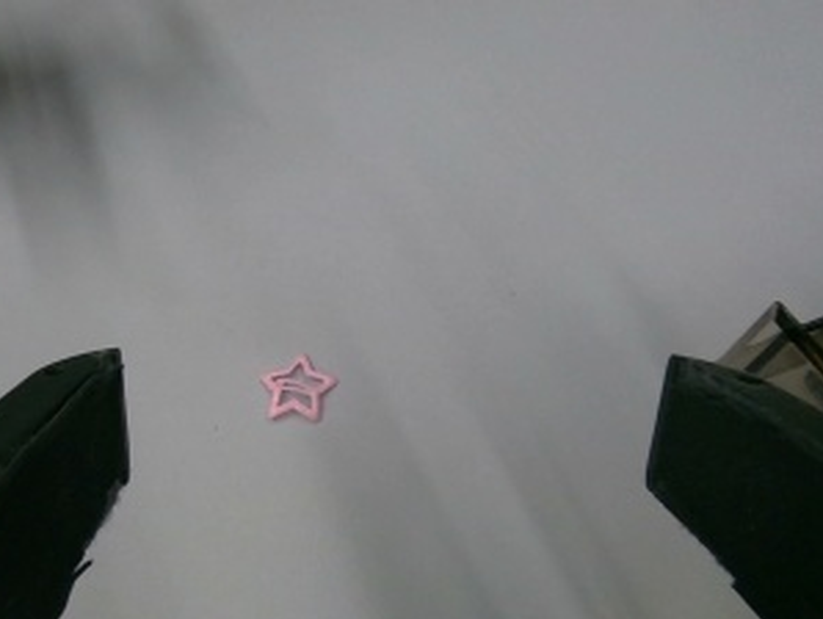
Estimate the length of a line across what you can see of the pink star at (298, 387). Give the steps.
Actual size ≈ 2.5 cm
Edges: (263, 385), (329, 389)
Size in pixels = √((329 - 263)² + (389 - 385)²) = 66 px
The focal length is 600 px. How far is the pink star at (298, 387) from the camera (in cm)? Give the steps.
Distance from the camera = focal length · actual size / size in pixels = 600 · 2.5 / 66 = 22.7 cm
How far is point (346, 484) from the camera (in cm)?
20.9
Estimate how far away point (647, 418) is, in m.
0.21
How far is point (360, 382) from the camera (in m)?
0.23
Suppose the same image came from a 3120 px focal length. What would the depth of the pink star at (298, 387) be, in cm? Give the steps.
Distance from the camera = focal length · actual size / size in pixels = 3120 · 2.5 / 66 = 118.2 cm
